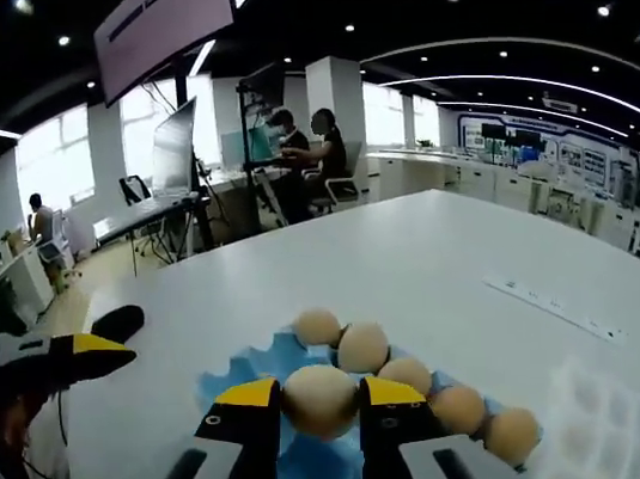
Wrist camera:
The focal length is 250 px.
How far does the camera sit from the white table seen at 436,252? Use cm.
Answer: 43.8 cm
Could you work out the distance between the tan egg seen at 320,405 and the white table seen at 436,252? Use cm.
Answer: 41.2 cm
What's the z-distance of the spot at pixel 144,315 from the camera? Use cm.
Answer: 30.6 cm
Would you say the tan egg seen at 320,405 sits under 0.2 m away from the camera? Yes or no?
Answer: yes
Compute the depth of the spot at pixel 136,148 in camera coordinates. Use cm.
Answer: 330.9 cm
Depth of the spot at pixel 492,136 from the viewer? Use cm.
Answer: 430.7 cm
